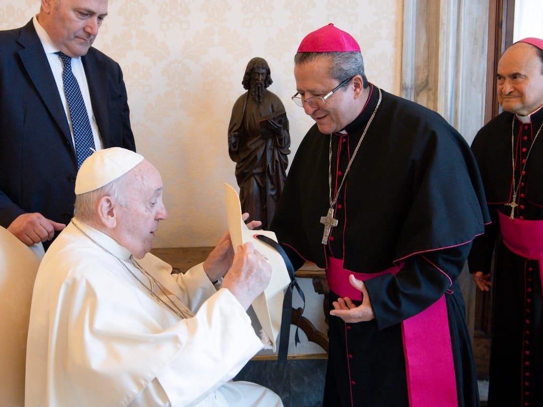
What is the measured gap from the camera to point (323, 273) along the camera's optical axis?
299cm

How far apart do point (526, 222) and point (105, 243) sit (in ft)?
6.50

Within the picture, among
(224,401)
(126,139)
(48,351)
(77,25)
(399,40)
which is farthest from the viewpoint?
(399,40)

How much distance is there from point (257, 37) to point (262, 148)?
2.94 feet

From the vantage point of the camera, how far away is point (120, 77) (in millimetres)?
2805

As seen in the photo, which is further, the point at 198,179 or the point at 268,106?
the point at 198,179

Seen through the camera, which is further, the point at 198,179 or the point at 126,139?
the point at 198,179

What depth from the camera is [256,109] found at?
9.88ft

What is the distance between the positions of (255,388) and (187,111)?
2014 millimetres

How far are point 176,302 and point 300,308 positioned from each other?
4.31 feet

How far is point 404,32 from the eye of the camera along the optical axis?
135 inches

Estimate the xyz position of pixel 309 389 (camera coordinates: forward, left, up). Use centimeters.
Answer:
(371, -27, -134)

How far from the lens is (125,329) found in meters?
1.59

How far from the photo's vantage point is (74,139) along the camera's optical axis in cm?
244

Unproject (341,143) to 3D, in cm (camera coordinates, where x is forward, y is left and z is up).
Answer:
(216, -29, 25)

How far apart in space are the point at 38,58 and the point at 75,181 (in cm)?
59

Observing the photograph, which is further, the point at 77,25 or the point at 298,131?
the point at 298,131

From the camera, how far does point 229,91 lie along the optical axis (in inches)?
138

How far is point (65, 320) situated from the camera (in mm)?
1625

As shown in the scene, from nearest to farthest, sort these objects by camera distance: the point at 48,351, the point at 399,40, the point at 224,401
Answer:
the point at 48,351
the point at 224,401
the point at 399,40

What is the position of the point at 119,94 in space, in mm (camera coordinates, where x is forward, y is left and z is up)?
(2738, 810, 583)

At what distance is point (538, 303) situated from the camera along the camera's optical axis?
8.49 ft

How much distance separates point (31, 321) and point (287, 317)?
93 centimetres
